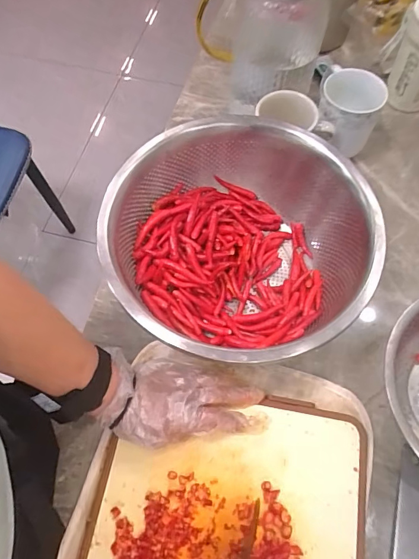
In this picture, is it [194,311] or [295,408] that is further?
[194,311]

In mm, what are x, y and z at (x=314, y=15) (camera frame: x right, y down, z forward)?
(124, -313, 488)

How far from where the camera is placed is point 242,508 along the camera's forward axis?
40.6 cm

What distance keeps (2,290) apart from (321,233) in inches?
14.69

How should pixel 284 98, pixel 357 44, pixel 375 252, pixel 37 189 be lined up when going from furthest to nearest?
pixel 37 189 → pixel 357 44 → pixel 284 98 → pixel 375 252

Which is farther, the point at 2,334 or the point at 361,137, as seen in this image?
the point at 361,137

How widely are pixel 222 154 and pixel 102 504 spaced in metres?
0.412

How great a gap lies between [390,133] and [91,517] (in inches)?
25.33

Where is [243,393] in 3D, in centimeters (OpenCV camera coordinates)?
(3.5, 12.1, 43.5)

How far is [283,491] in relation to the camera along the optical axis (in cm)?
41.2

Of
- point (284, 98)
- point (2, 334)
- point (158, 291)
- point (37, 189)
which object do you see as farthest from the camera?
point (37, 189)

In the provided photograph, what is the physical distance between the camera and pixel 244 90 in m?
0.578

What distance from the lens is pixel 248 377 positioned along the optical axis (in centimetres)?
47.0

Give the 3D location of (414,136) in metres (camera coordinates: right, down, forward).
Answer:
(0.313, -0.219, 0.627)

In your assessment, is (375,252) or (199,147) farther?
(199,147)

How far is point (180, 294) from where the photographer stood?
486 mm

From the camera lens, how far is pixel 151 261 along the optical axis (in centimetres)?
48.6

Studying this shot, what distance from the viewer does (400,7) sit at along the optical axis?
635 millimetres

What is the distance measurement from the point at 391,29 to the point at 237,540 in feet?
2.544

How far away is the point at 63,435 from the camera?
0.450m

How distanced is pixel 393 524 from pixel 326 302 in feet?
0.777

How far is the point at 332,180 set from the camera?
46.0cm

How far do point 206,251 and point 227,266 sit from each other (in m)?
0.032
